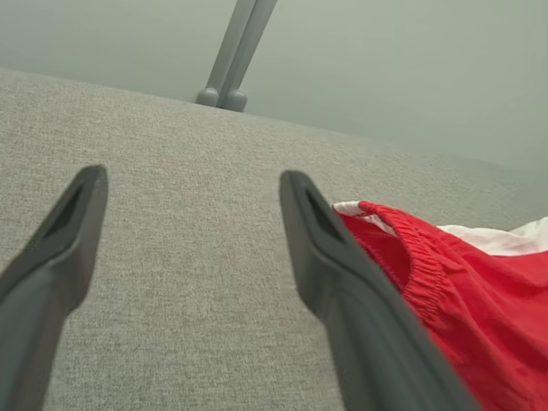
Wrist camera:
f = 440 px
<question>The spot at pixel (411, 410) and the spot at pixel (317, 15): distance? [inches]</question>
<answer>34.1 in</answer>
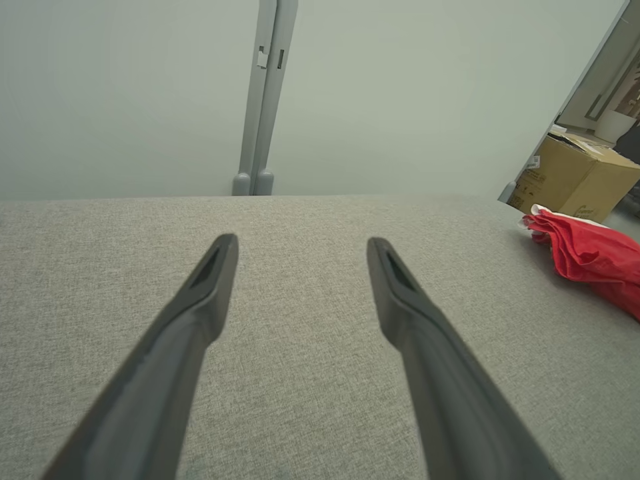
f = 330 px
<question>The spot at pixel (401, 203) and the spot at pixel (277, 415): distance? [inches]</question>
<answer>15.7 in</answer>
